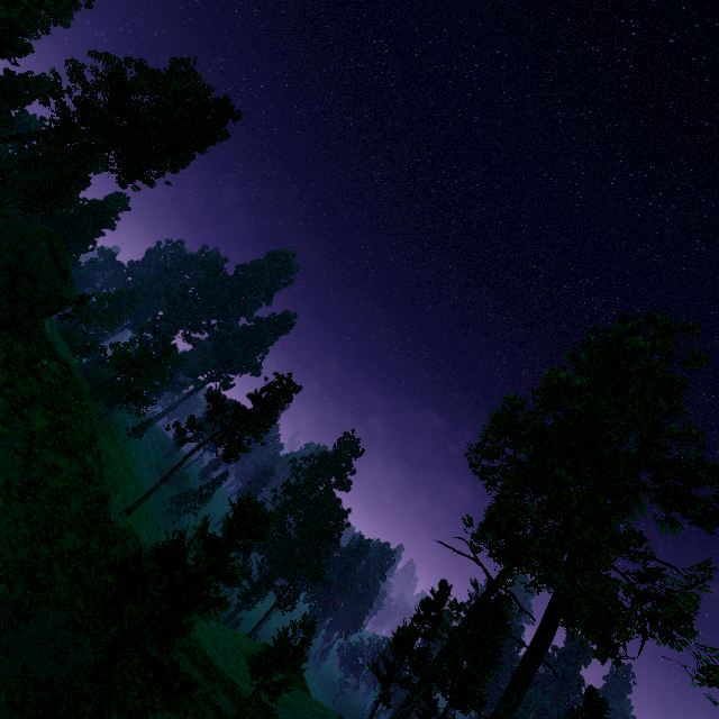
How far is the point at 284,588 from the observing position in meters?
63.0

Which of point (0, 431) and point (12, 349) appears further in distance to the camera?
point (12, 349)

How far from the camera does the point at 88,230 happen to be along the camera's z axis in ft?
232

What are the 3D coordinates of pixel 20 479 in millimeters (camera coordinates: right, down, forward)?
(-12109, 4277, 12852)

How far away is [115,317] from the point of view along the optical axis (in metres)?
79.8

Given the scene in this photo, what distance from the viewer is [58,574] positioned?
13.9 m

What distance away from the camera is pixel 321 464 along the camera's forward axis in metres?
76.4

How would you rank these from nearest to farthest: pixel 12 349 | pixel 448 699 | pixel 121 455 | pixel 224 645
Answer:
pixel 12 349 → pixel 448 699 → pixel 224 645 → pixel 121 455

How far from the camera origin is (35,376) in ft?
48.0

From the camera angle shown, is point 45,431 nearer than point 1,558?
No

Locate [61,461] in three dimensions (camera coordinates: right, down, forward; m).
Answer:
(-12.45, 4.24, 15.01)

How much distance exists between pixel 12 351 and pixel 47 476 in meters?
5.04

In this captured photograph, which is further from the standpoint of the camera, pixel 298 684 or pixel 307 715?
pixel 298 684

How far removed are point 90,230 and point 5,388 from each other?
248 feet

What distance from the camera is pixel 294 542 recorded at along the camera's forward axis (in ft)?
225

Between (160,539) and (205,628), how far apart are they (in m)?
33.1

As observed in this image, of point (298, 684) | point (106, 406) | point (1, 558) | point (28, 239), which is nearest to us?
point (1, 558)

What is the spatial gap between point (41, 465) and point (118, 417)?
73997 mm

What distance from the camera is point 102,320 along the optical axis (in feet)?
257

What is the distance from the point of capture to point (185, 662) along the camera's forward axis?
22000mm

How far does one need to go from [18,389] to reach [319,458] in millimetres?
65638

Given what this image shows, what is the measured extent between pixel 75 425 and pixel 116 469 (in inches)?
1321

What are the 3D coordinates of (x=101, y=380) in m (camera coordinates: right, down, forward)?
(-50.70, 4.09, 70.69)
